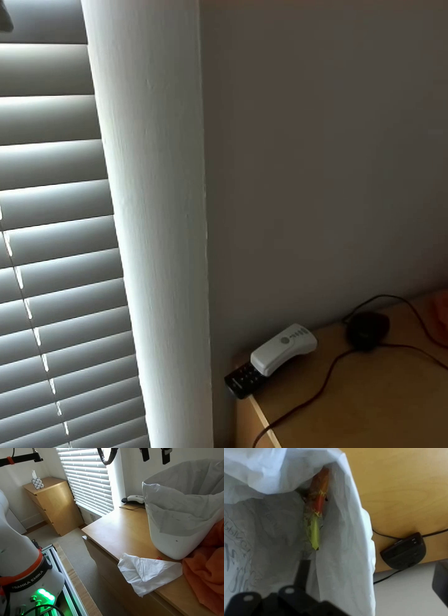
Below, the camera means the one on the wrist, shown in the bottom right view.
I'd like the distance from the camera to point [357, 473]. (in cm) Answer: About 46 centimeters.
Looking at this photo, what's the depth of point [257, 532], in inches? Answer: It's 16 inches away.
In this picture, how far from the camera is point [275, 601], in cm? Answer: Its depth is about 11 centimeters.
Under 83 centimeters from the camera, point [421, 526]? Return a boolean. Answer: True
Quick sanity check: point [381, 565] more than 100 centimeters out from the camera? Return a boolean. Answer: False
